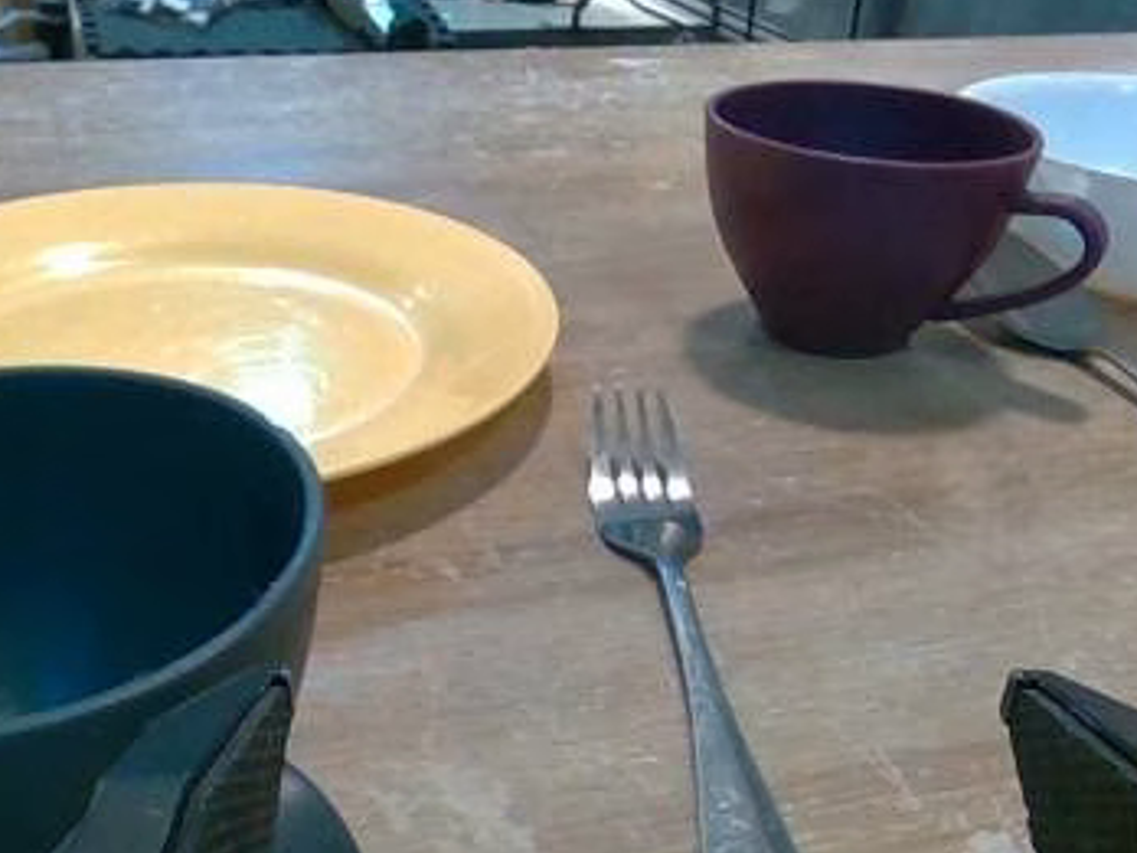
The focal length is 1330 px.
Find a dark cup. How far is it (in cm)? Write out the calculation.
Position in the image: (867, 197)
Endpoints: (717, 218), (1099, 218)
Size in pixels = 1099 - 717 = 382 px
Actual size ≈ 10.9 cm
Distance = focal length · actual size / size in pixels = 1330 · 10.9 / 382 = 38.0 cm
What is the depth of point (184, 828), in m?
0.083
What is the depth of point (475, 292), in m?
0.403
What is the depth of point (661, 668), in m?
0.278
